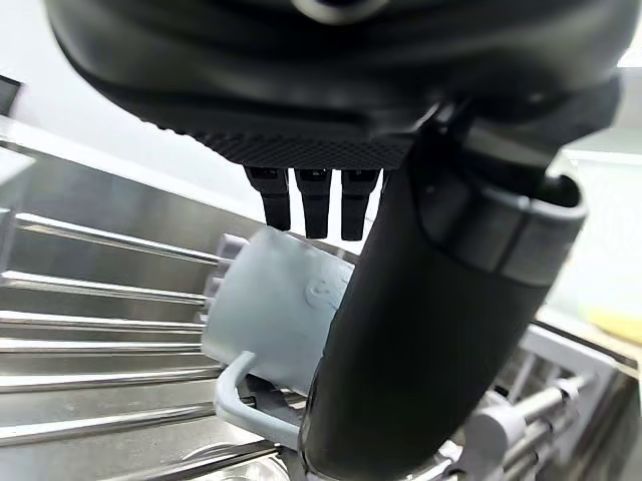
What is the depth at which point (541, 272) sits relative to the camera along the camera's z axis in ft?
0.159

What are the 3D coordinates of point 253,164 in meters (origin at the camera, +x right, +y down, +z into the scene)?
(-0.024, -0.026, 0.086)

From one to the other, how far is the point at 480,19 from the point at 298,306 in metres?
0.112

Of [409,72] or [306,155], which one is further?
[306,155]

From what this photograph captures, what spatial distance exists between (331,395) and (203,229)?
287mm

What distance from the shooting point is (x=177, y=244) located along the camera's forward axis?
296 millimetres

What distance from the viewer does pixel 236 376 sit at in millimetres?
114

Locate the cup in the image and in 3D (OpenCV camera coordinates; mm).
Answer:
(273,314), at (-27, 25, 129)

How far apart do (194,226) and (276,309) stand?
0.218m

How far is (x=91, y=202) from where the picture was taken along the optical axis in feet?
0.815

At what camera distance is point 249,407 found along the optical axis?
0.347 feet

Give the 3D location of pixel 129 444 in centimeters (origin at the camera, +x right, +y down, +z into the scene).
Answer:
(-13.3, 12.2, 19.1)

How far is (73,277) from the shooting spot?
0.243 meters

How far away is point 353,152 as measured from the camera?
0.072 metres

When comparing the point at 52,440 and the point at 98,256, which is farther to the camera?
the point at 98,256

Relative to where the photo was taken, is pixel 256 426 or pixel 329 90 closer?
pixel 329 90

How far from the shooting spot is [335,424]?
68mm

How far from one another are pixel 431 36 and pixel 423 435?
0.070 metres
